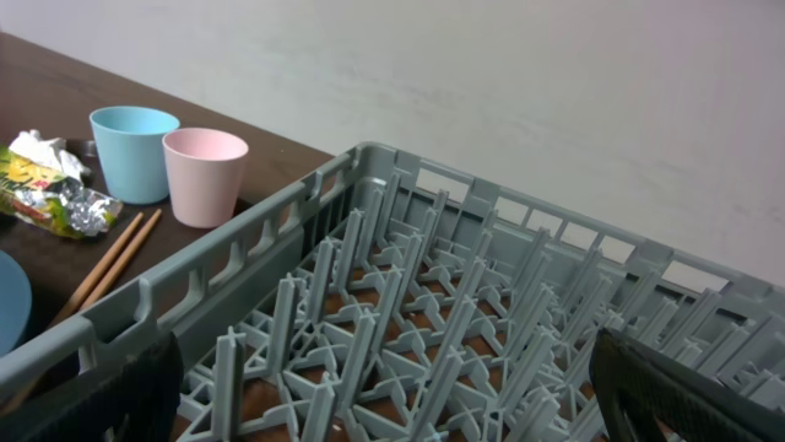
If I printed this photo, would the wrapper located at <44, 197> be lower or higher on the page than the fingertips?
Higher.

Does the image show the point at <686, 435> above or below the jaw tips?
Below.

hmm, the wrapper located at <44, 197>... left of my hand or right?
Left.

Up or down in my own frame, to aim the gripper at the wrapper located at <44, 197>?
Down.

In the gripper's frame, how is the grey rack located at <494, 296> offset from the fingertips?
Right 0.106 m, down 0.168 m, forward 0.264 m.

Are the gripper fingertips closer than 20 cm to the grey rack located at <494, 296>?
No.

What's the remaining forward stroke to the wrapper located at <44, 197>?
Approx. 0.216 m.

